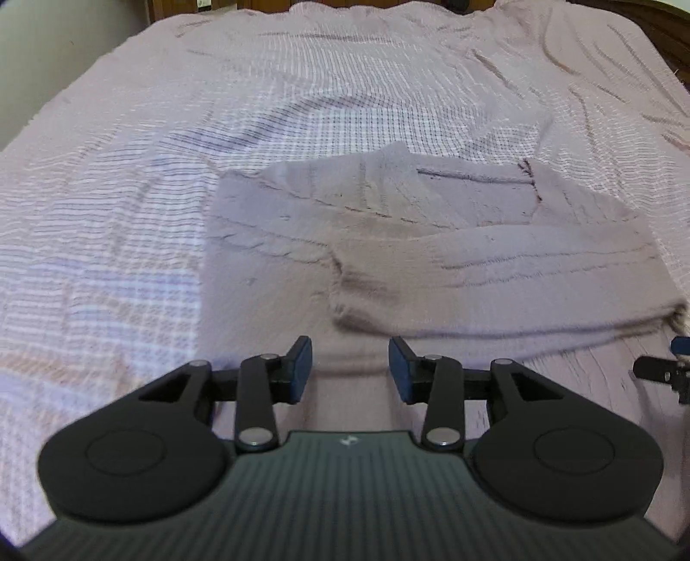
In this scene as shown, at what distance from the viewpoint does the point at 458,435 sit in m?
0.06

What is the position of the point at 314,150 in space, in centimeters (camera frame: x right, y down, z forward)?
(-3.8, -12.8, 30.5)

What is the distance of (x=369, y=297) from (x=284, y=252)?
69 mm

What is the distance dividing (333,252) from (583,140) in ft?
1.62

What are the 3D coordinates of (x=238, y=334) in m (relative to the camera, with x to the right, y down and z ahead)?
(-0.069, 0.035, 0.184)

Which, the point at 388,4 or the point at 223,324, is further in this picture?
the point at 388,4

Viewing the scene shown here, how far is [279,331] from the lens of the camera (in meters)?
0.19

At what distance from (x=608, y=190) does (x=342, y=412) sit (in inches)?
18.23

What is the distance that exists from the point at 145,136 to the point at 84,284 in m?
0.21

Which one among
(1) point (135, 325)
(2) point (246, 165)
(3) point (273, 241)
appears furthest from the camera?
(2) point (246, 165)

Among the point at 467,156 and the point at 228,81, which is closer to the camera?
the point at 467,156

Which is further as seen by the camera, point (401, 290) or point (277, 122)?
point (277, 122)

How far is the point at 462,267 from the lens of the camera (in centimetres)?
22.8

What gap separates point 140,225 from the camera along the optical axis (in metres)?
0.23

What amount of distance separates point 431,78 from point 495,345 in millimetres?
481

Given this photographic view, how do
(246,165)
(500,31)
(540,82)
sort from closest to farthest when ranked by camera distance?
(246,165)
(540,82)
(500,31)

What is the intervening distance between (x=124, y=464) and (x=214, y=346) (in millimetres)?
140

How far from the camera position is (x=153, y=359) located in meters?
0.17

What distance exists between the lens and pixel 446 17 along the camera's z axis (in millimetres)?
865

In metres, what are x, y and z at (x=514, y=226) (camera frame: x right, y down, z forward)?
(0.149, -0.047, 0.263)

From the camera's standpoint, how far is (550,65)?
60.8 centimetres

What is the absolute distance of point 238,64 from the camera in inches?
18.10

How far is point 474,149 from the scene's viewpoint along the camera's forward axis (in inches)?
13.29
